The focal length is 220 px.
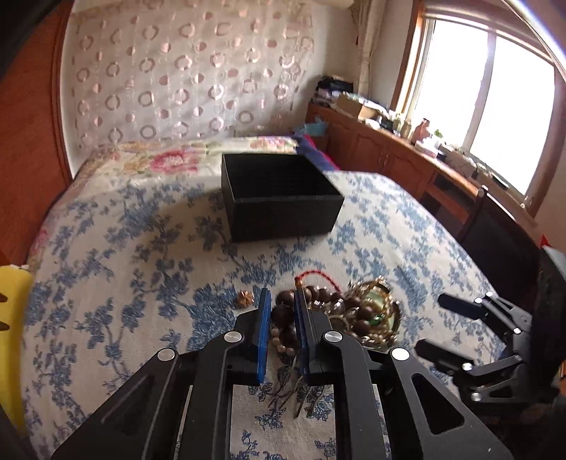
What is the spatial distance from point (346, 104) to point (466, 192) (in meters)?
1.24

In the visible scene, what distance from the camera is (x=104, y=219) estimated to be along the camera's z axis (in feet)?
0.74

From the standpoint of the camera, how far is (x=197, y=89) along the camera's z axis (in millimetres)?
1457

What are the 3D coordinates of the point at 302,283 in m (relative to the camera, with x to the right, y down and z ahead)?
(0.020, 0.042, 0.215)

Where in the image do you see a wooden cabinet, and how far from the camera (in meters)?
(391, 157), 1.304 meters

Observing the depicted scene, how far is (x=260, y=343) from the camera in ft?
0.25

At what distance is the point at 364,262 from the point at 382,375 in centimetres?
20.0

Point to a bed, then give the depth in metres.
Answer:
[170, 155], 1.010 metres

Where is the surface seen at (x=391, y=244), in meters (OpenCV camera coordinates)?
(0.157, 0.005, 0.287)

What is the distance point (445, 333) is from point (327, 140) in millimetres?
1945

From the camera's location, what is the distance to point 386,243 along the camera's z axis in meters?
0.29

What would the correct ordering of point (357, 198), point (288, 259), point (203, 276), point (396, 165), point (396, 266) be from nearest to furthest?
point (203, 276) < point (288, 259) < point (396, 266) < point (357, 198) < point (396, 165)

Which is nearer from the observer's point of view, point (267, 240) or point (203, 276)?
point (203, 276)

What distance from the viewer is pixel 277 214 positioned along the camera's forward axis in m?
0.23

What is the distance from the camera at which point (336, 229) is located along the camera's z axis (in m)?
0.29

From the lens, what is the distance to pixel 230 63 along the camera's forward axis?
4.579 ft

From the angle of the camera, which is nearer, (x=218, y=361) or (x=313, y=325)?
(x=218, y=361)

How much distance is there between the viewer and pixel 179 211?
10.38 inches

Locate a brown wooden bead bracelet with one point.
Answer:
(283,313)

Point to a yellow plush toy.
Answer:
(11, 308)

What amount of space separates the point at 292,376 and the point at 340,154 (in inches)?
74.59
